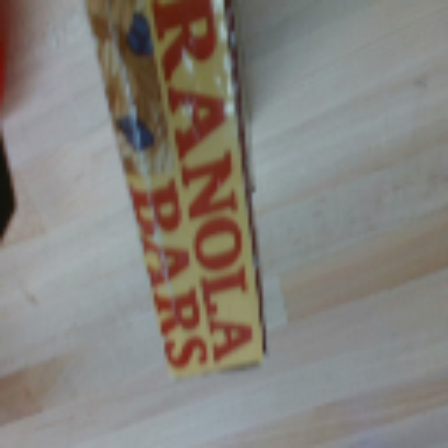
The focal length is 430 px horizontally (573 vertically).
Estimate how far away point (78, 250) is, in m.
0.283
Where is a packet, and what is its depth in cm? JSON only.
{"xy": [183, 194], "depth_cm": 12.3}
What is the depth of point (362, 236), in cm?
28.6
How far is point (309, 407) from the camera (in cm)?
34.5
